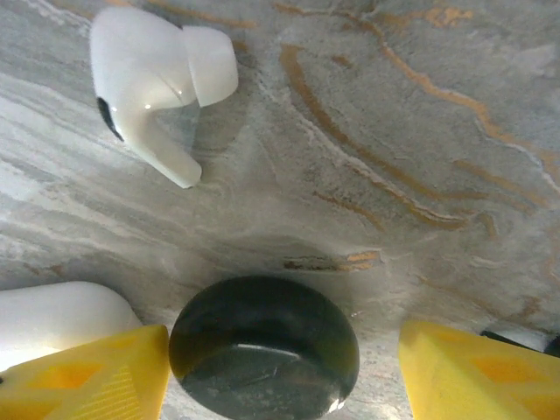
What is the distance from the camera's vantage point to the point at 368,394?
117 millimetres

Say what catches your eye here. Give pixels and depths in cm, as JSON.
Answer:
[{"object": "black disc", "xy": [263, 347], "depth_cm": 7.3}]

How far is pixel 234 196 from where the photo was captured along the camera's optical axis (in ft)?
0.25

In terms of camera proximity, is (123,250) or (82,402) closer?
(82,402)

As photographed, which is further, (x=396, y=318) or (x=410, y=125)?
(x=396, y=318)

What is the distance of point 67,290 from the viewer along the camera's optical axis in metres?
0.09

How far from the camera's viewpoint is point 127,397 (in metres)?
0.07

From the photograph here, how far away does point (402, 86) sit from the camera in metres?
0.06

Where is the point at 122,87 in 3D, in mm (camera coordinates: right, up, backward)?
(-24, 18, -51)

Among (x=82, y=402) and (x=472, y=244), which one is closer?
(x=82, y=402)

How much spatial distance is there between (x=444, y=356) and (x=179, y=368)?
0.06 metres

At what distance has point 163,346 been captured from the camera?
8.9 centimetres

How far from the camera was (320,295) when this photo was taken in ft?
0.28

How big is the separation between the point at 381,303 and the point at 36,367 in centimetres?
8.0

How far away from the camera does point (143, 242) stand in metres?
0.09

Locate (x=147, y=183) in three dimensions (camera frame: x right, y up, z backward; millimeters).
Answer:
(-30, 6, -77)

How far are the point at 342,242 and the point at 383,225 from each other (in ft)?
0.03

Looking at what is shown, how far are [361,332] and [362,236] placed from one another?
3.6 cm
